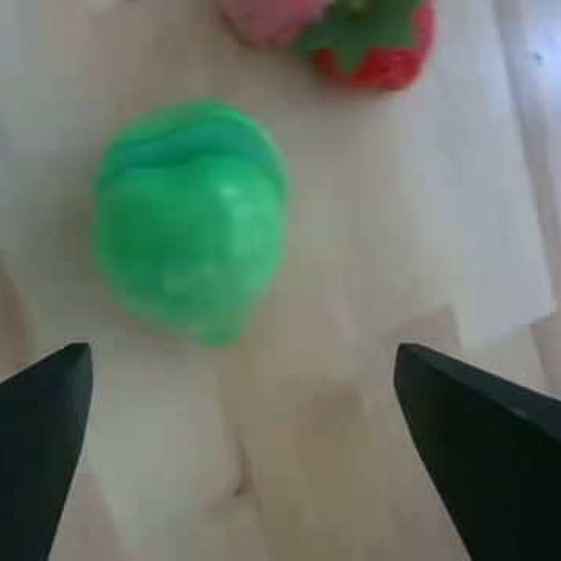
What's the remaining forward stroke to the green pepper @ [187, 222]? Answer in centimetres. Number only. 1.0
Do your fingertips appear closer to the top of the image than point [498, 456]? yes
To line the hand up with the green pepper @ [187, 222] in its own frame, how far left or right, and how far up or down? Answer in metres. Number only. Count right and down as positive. [-0.016, -0.030]
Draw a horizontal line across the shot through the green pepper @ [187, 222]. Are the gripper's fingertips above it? no
